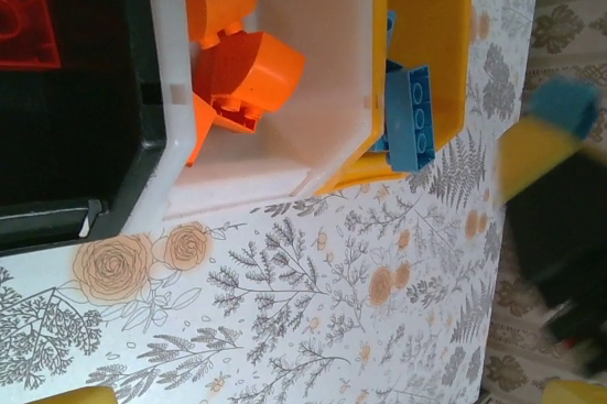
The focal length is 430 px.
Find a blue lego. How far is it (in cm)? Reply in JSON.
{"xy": [409, 102], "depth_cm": 26.3}
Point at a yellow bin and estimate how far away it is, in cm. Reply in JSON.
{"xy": [433, 9], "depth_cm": 30.4}
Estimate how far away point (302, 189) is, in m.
0.253
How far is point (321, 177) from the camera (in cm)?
25.2
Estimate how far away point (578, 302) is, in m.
0.162
